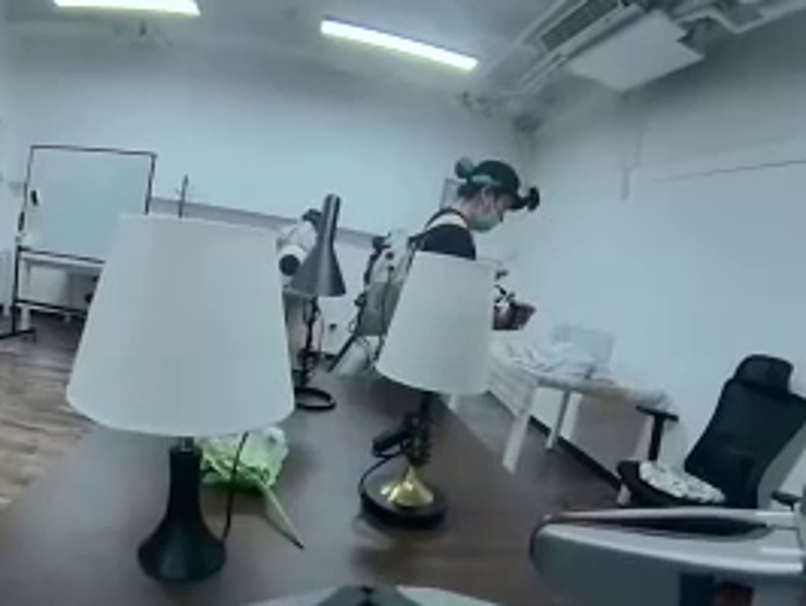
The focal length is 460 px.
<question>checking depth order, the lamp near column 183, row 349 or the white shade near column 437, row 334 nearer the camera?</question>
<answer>the lamp</answer>
